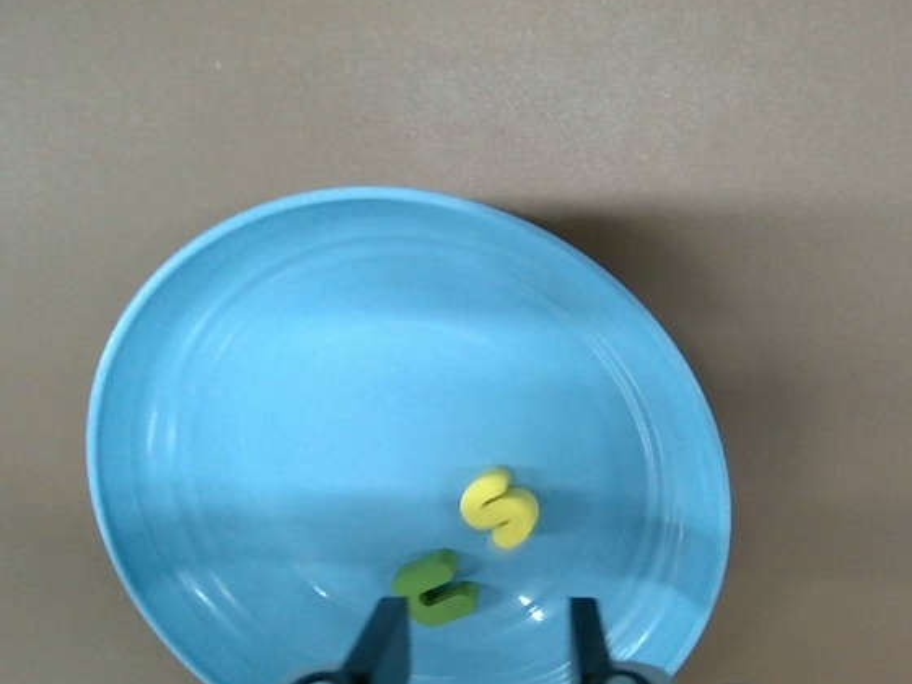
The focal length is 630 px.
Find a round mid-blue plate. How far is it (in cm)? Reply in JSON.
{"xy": [245, 403], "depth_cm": 20.2}
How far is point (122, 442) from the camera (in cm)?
19.8
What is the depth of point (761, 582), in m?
0.217
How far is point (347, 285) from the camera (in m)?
0.185
